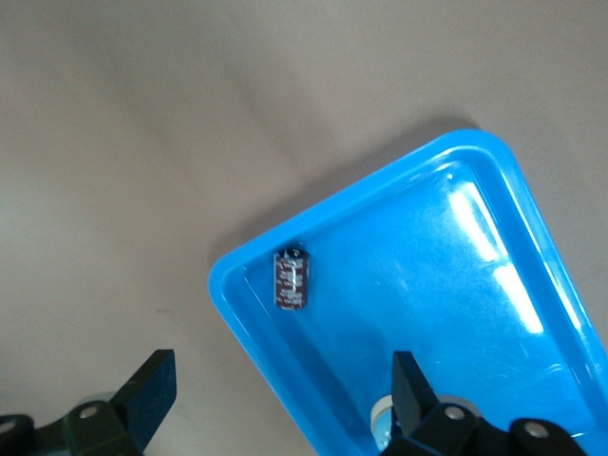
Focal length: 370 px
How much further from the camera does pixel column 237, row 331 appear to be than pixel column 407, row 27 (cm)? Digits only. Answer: 5.7
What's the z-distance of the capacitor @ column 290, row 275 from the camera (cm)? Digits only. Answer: 30.2
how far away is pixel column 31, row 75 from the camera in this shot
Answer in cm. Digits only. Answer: 32.1
